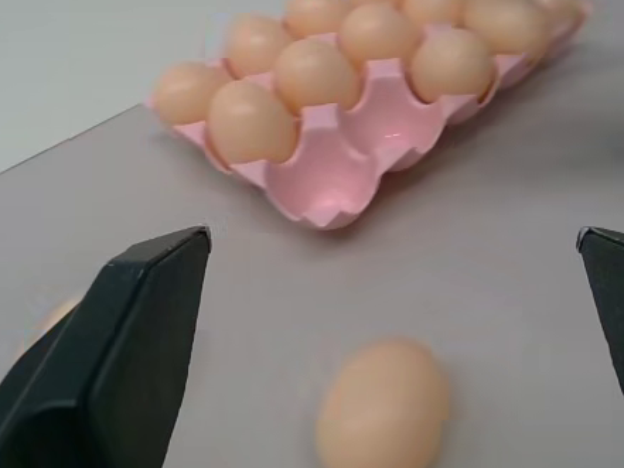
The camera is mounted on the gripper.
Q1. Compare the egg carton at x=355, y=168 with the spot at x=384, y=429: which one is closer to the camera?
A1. The spot at x=384, y=429 is nearer.

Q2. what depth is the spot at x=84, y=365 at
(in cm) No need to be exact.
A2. Looks like 6 cm.

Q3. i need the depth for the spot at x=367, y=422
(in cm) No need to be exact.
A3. The camera is 16 cm from the spot at x=367, y=422.

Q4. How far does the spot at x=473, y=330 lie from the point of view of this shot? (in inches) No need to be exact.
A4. That's 8 in.

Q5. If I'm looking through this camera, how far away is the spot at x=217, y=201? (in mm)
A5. Estimated at 277 mm.

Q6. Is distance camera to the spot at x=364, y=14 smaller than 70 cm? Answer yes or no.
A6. yes

